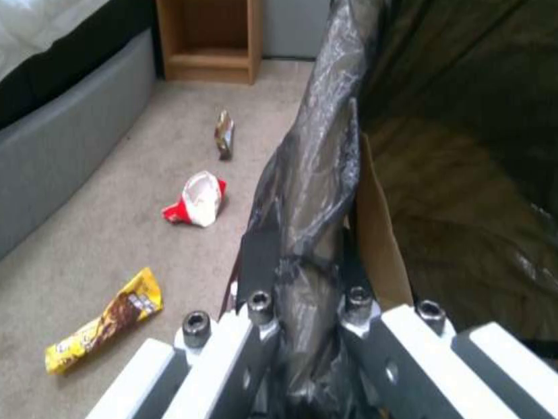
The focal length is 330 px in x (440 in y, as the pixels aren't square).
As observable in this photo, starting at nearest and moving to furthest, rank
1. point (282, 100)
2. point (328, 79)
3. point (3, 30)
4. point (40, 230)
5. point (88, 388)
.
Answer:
point (328, 79), point (88, 388), point (3, 30), point (40, 230), point (282, 100)

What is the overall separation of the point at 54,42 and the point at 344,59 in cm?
88.6

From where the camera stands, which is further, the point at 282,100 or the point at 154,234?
the point at 282,100

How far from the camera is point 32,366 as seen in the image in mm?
490

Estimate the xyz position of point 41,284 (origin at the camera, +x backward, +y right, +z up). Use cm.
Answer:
(-61.1, -45.3, -10.7)

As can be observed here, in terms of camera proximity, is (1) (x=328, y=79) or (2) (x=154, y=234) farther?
(2) (x=154, y=234)

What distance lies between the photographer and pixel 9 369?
1.589 ft

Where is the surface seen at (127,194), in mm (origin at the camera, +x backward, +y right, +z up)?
(-810, -376, 27)

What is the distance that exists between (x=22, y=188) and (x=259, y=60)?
39.63 inches

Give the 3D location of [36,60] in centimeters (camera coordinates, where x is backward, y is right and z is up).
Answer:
(-71.7, -54.2, 25.1)

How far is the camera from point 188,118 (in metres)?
1.10

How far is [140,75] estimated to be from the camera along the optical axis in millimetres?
1084

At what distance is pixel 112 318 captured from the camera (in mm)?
508

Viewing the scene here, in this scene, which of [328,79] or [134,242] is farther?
[134,242]

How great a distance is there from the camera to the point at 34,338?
527mm

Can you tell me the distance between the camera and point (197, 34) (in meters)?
1.43

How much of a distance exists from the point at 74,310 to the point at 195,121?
0.63 meters

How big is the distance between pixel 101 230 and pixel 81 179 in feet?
0.58

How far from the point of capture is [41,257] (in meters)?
0.66

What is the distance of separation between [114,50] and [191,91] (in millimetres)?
313

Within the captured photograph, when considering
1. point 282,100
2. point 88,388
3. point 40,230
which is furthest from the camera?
point 282,100

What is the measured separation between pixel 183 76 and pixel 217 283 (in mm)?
900

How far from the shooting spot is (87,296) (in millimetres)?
596
